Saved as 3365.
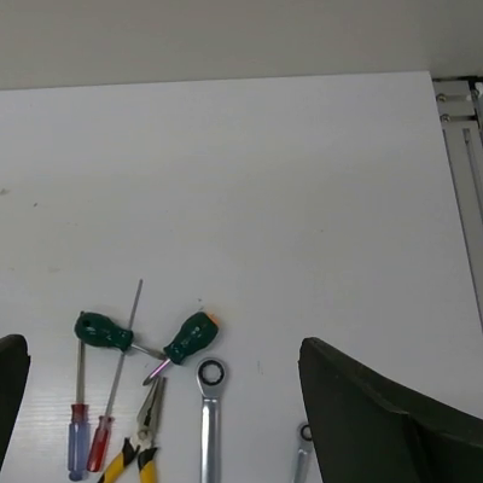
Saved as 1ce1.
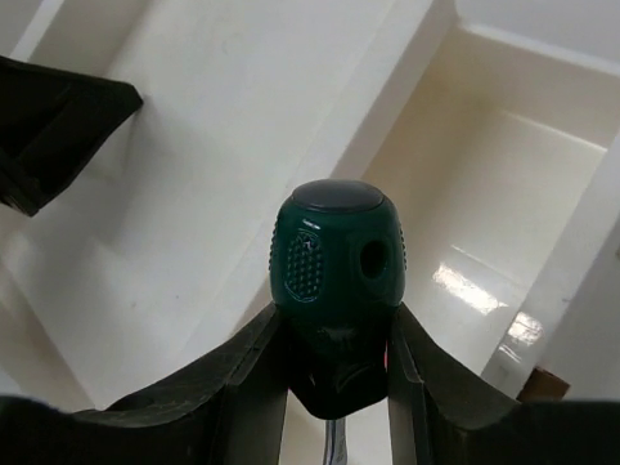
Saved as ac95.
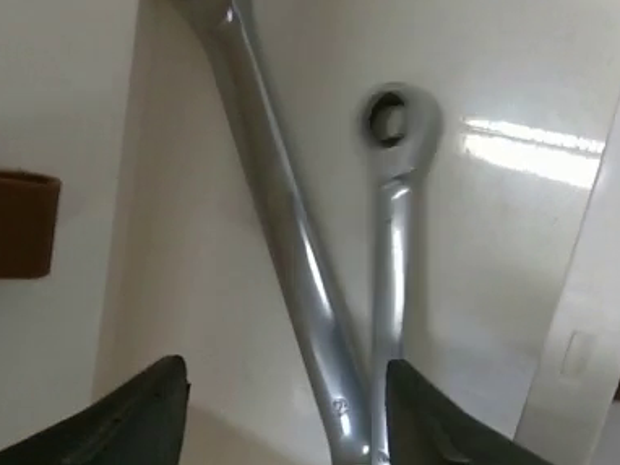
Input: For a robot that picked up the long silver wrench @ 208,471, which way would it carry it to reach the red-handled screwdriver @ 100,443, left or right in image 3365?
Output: left
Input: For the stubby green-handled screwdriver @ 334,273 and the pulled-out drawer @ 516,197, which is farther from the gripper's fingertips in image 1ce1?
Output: the pulled-out drawer
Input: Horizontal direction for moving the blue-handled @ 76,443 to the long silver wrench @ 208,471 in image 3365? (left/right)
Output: right
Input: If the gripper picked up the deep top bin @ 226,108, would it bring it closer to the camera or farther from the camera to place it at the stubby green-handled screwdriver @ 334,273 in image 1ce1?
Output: closer
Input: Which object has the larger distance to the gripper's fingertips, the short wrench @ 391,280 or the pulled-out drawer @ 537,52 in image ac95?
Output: the pulled-out drawer
